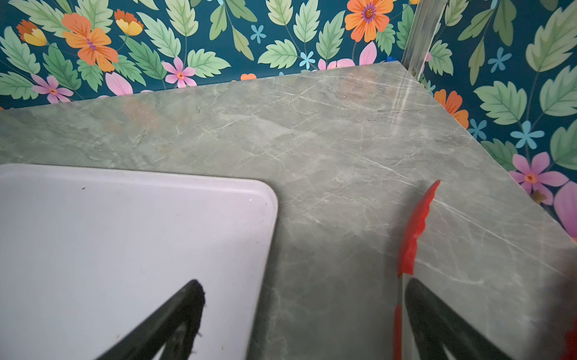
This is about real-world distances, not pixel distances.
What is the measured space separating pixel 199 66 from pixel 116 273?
13.77 inches

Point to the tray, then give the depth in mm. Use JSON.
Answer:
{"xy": [124, 233], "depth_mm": 209}

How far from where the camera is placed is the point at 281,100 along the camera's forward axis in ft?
1.076

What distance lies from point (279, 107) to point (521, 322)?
32.4 cm

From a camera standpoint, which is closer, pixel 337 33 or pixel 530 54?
pixel 530 54

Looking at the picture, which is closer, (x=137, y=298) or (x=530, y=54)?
(x=137, y=298)

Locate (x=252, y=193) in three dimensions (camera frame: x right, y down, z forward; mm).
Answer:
(-37, 14, 221)

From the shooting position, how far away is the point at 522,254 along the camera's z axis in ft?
0.510

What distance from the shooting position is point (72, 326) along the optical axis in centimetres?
16.6

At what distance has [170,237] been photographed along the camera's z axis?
20.1 cm

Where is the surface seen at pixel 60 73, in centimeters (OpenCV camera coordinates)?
(-41.5, -18.2, 39.7)

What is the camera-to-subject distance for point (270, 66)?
397mm

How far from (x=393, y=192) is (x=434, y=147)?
91 millimetres

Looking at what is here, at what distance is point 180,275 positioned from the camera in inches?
7.03

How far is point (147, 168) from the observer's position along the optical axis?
26.7cm

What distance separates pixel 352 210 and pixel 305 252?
0.060 metres

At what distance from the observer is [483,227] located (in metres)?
0.172

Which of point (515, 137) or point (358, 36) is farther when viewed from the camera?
point (358, 36)
